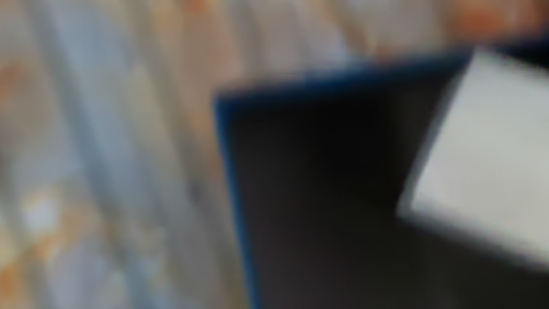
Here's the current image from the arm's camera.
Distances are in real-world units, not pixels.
Q1. Measure how far point <139, 233> and point <184, 128> are from each other.
A1. 0.048 m

Q2. Check the photo: how much farther is point <75, 267> than point <498, 128>?
A2. 0.061 m

Q3. what depth is point <184, 128> at
A3. 0.405 m

Q4. Work out how far point <139, 233> is from the camera's viewpoint.
A4. 0.401 m

Q5. What is the distance between the camera and point <163, 24>?
A5. 0.409 m

Q6. Estimate depth: point <80, 114>.
A6. 0.407 m

Q7. Is point <409, 244> less than 0.55 m out from the lens? Reply YES or NO.
A7. YES

